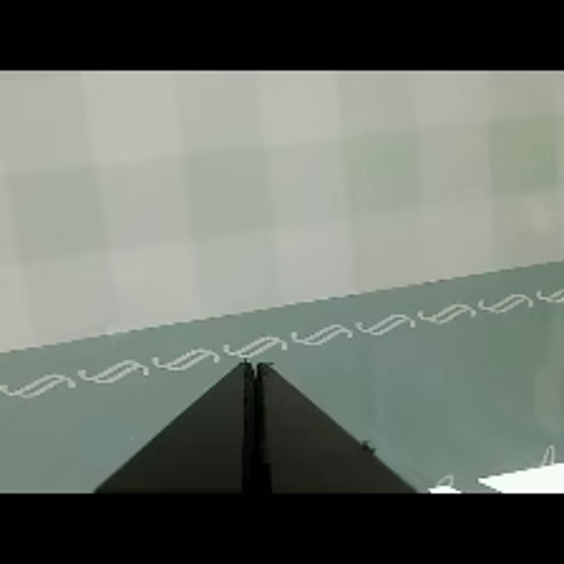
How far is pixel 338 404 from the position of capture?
1.042 ft

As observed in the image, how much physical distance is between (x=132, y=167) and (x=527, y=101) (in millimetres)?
207

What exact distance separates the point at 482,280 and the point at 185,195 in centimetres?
16.4

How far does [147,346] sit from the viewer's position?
0.963ft

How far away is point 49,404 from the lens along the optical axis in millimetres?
288

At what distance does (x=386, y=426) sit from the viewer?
1.066ft

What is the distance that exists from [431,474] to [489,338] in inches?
3.21

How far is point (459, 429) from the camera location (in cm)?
33.4

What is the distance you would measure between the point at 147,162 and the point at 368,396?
0.539 ft

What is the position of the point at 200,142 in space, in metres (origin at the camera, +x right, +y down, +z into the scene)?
(-0.030, -0.071, 0.285)

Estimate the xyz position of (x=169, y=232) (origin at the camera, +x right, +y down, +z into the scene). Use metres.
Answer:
(-0.044, -0.028, 0.288)

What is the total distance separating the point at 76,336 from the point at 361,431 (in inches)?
6.09

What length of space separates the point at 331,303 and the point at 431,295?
0.182ft

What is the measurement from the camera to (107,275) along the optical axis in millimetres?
285

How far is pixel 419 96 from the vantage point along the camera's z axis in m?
0.305

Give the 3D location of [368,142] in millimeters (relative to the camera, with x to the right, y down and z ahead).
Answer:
(53, -75, 302)

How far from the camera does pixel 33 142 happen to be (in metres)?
0.271

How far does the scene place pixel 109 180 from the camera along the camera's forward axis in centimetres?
28.0
